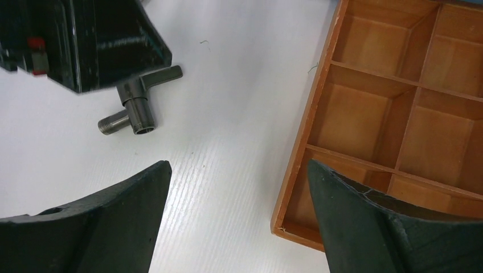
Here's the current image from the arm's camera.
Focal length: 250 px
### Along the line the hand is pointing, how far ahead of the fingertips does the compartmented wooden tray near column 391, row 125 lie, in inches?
3.4 in

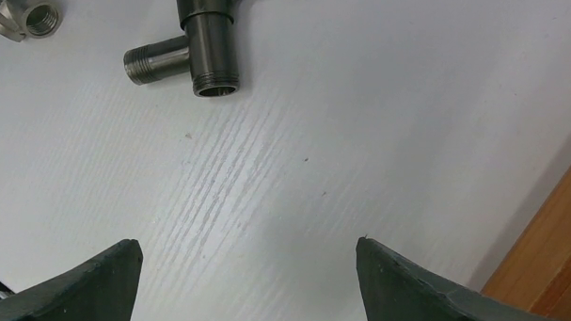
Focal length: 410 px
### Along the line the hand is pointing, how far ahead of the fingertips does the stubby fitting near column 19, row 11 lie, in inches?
6.1 in

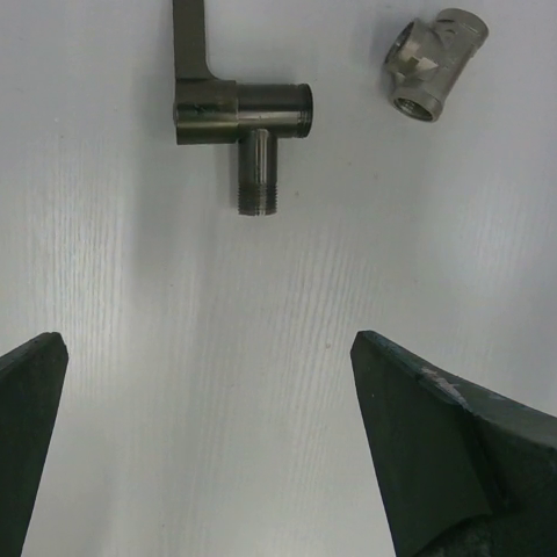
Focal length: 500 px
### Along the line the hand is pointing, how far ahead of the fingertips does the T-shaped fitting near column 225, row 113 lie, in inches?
4.9 in

